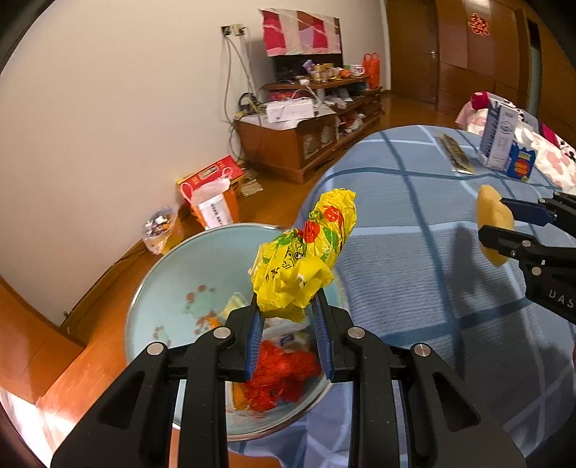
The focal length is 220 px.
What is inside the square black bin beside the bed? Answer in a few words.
The bin is round and pale blue, with wrappers inside.
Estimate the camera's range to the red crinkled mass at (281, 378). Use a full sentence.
Measured from the camera, the red crinkled mass at (281, 378) is 24.0 cm away.
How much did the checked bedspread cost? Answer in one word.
Unknown
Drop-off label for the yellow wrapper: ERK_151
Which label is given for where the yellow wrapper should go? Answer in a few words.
ERK_151
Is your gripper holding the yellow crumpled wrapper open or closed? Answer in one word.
Closed
